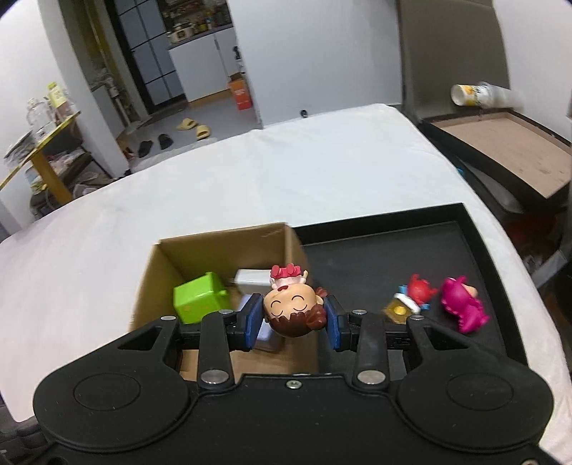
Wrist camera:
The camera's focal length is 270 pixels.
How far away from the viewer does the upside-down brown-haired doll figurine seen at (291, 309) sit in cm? Approx. 12.1 centimetres.
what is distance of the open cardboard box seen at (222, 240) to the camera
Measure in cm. Approx. 26.2 centimetres.
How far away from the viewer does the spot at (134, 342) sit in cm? Approx. 6.8 centimetres.
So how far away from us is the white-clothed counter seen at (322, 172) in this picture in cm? Approx. 45.9 centimetres.
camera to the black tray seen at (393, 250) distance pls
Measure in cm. Approx. 31.5 centimetres.
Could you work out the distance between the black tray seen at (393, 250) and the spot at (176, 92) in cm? Approx. 330.4 centimetres.
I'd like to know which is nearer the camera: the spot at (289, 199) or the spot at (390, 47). The spot at (289, 199).
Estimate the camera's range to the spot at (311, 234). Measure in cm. Approx. 33.5 centimetres.
